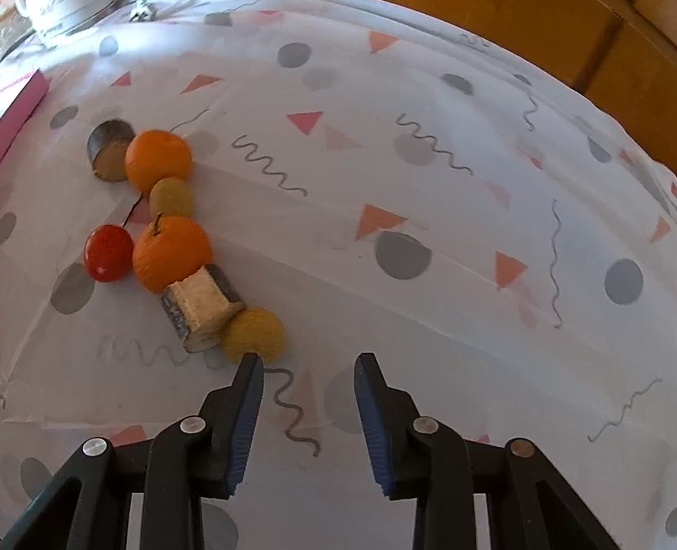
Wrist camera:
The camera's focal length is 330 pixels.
Input: Estimate the distance that separates the surface at (181, 28) and the surface at (430, 401). (in mm) Leave out the unit.
Output: 373
Input: Quick sanity check: the red tomato seen at (108, 254) more than 70 mm out from the camera? Yes or no?
Output: Yes.
Input: What depth would a depth sensor at the camera report for the bark-edged wood block seen at (202, 309) in mm? Leave out the unit.
Output: 124
Input: Which is the far one, the surface at (578, 225) or the surface at (81, 464)?
Output: surface at (578, 225)
Input: How far from the red tomato seen at (108, 254) is the bark-edged wood block seen at (202, 309) in mm? Leave out the unit.
Output: 65
Input: How much farther from the viewer is the surface at (550, 307) than the surface at (199, 265) in mm? Leave out the unit.
Output: 38
